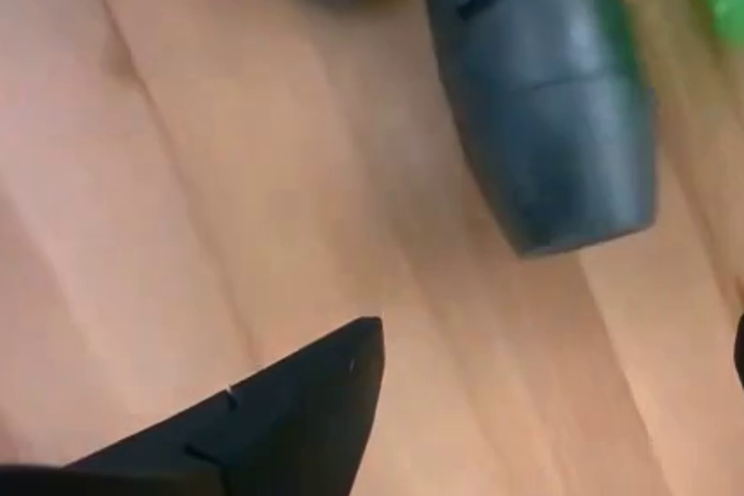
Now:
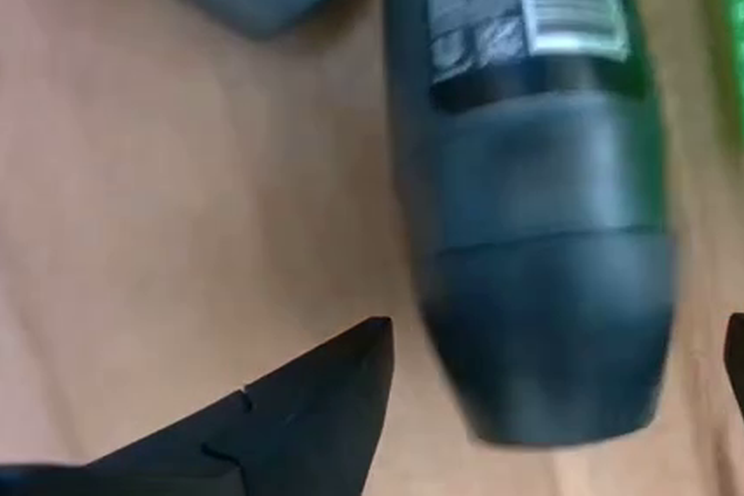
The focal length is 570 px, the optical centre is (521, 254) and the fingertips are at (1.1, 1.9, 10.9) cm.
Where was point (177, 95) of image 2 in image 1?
[290, 64]
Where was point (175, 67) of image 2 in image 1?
[286, 44]
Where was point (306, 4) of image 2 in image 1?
out of view
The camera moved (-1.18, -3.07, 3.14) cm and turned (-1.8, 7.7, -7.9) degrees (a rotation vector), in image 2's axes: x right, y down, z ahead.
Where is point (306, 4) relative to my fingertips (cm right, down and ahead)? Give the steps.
Match in image 1: out of view, so can't triangulate
Depth by eye: about 9.4 cm
Right of the camera = (x - centre x) * depth / focal length = (306 - 521) * 9.4 / 570 = -3.5 cm
Down from the camera = (y - centre y) * depth / focal length = (4 - 254) * 9.4 / 570 = -4.1 cm
From the fingertips = (right, down, depth) - fingertips = (-3.5, -4.1, 9.4) - (1.1, 1.9, 10.9) = (-4.6, -6.0, -1.5) cm
Between the fingers? no
